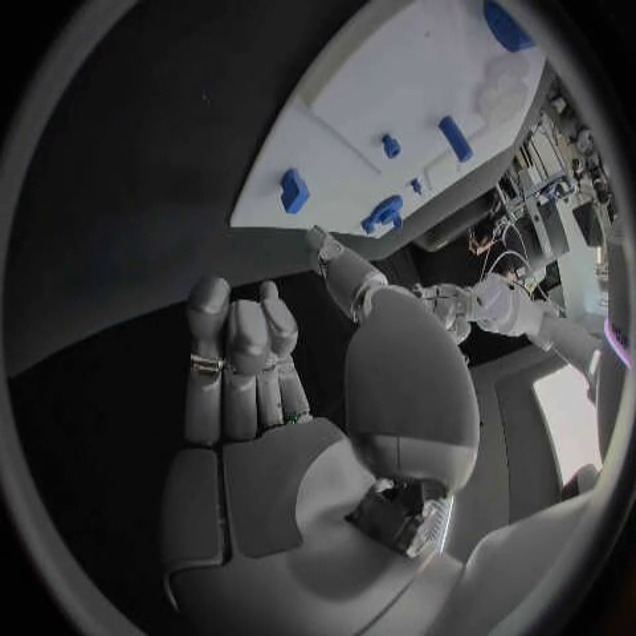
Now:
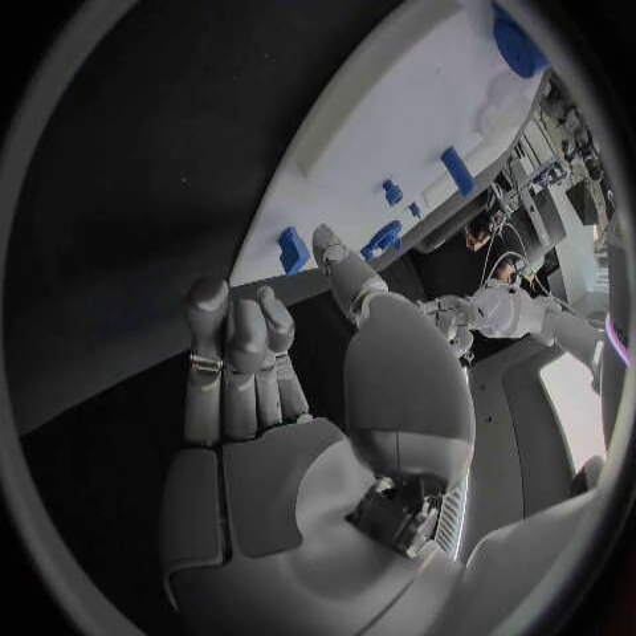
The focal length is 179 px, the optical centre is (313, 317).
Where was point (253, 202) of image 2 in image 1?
[259, 135]
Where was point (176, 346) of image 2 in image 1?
[169, 297]
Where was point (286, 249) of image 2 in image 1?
[288, 189]
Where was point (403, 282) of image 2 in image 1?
[404, 274]
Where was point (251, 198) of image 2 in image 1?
[257, 130]
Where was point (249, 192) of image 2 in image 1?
[257, 124]
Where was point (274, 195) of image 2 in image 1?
[279, 129]
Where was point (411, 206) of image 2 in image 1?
[413, 181]
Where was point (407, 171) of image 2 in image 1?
[406, 132]
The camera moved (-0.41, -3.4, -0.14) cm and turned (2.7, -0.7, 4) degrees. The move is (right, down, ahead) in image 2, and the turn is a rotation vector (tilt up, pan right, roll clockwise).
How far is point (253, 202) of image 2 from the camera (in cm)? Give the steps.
Match in image 1: (259, 135)
Lens distortion: too large to triangulate
Estimated depth: about 10.3 cm
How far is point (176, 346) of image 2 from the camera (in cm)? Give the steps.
Match in image 1: (169, 297)
Lens distortion: too large to triangulate
Estimated depth: about 21.3 cm
